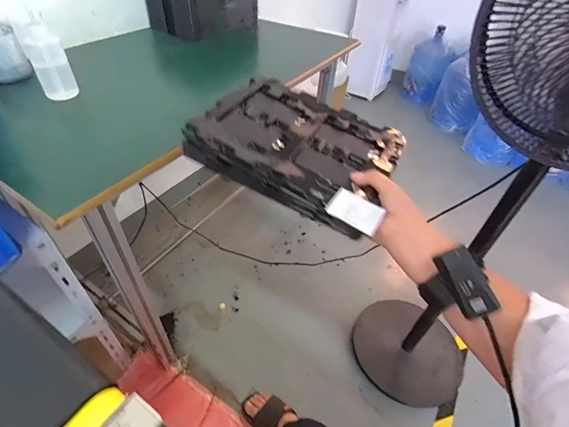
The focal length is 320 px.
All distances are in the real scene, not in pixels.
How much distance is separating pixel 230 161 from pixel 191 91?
2.279 feet

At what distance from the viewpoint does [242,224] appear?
138.9 cm

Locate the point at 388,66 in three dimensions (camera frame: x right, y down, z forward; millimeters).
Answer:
(730, -1032, 2311)

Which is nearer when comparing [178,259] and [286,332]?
[286,332]

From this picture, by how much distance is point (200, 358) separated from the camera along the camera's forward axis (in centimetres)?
102.2

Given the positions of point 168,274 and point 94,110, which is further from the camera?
point 168,274

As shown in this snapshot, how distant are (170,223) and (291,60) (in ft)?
2.757

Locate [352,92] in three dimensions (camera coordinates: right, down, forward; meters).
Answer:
(0.504, -0.903, 2.436)

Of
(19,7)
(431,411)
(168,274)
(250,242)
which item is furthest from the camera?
(250,242)

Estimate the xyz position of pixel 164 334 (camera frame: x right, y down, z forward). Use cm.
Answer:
(-32.2, 32.4, 85.5)

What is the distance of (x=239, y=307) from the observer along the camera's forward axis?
3.837ft

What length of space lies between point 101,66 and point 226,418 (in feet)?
3.416

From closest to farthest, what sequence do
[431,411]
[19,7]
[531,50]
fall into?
1. [531,50]
2. [19,7]
3. [431,411]

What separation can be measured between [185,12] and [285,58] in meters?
0.394

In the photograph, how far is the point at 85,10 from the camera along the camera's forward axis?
2.858 ft

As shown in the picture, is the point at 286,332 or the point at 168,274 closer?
the point at 286,332

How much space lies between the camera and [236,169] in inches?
16.89

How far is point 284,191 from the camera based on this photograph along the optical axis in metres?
0.419

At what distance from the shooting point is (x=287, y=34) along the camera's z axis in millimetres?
1128

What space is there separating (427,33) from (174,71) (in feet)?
5.827

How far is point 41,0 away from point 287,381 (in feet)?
4.042

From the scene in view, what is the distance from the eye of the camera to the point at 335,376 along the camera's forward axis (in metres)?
1.009

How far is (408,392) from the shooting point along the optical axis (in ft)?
3.195
